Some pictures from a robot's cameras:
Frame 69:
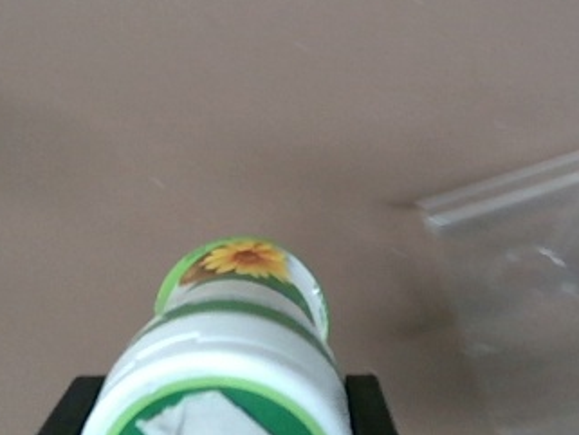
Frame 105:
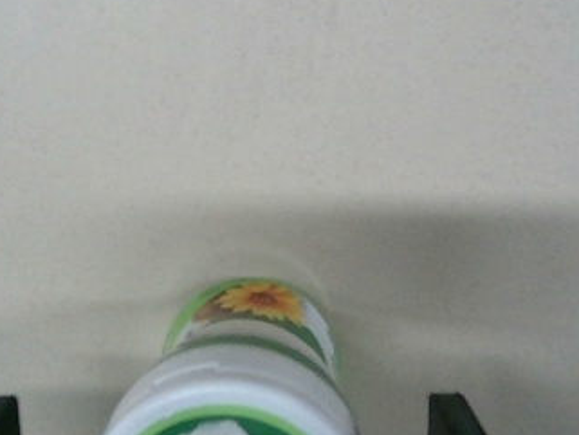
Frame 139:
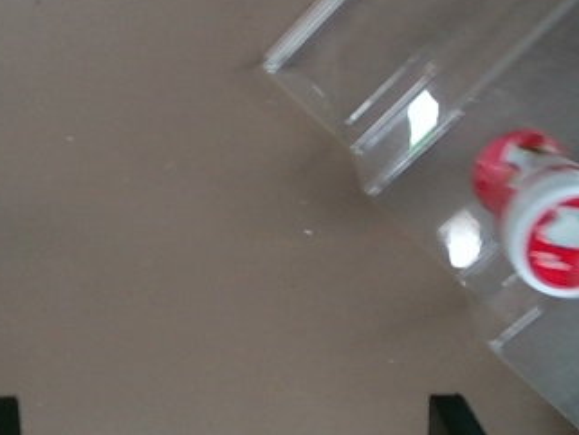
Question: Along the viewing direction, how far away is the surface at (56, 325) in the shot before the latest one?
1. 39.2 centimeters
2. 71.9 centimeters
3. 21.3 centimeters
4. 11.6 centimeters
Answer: 3

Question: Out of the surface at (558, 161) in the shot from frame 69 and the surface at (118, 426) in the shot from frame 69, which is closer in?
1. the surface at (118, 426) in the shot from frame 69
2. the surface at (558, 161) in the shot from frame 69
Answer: 1

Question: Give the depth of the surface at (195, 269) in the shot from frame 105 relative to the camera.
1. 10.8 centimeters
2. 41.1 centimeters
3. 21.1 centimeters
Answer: 3

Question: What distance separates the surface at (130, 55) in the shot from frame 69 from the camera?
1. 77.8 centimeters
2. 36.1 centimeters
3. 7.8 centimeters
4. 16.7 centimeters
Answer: 2

